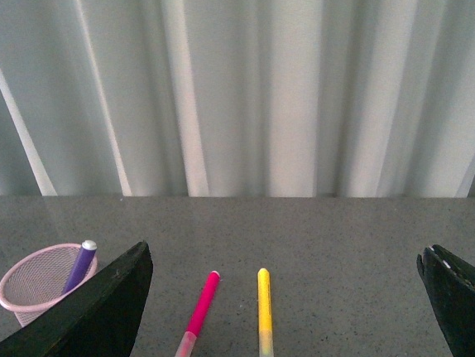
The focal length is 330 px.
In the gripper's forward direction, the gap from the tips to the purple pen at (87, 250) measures 17.4cm.
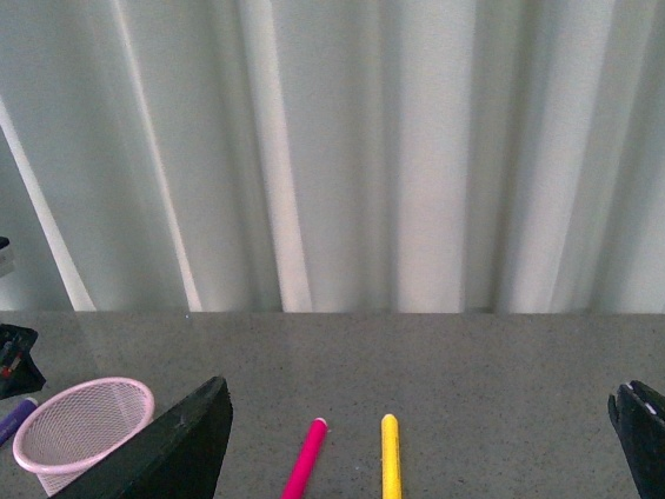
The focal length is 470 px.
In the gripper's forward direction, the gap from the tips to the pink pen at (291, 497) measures 17.1cm.
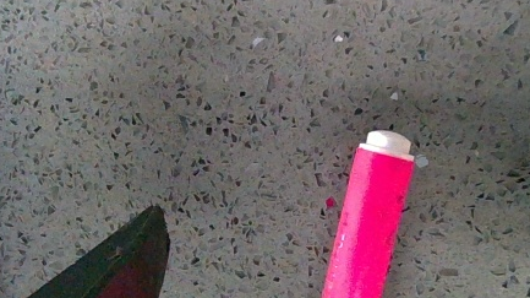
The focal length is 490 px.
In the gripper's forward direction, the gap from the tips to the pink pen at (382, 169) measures 2.7cm.
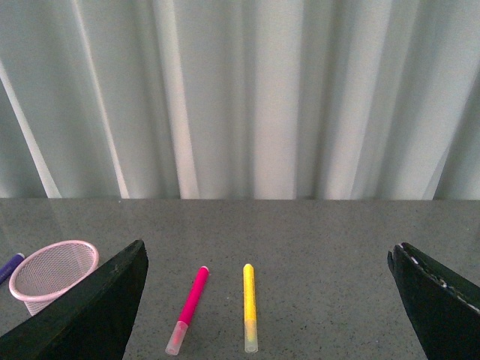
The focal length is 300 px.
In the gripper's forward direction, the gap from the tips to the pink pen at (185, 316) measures 17.1cm.
